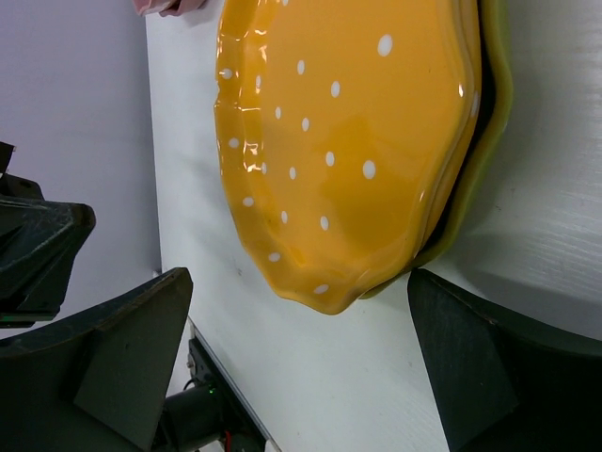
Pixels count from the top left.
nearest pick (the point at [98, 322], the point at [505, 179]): point at [98, 322]
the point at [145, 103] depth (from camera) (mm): 555
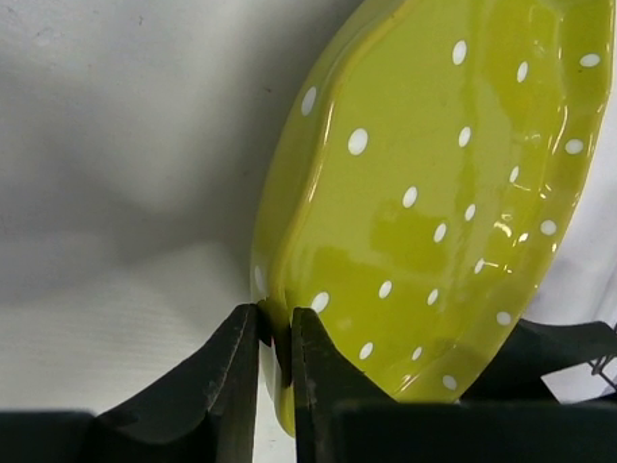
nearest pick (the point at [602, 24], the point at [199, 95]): point at [199, 95]
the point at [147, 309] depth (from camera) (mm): 165
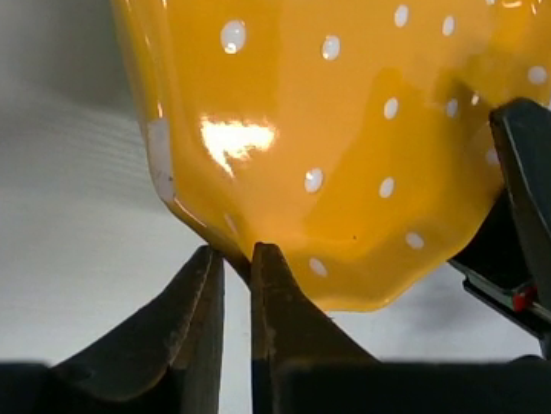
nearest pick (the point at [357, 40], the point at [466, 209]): point at [357, 40]
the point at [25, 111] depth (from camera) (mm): 163
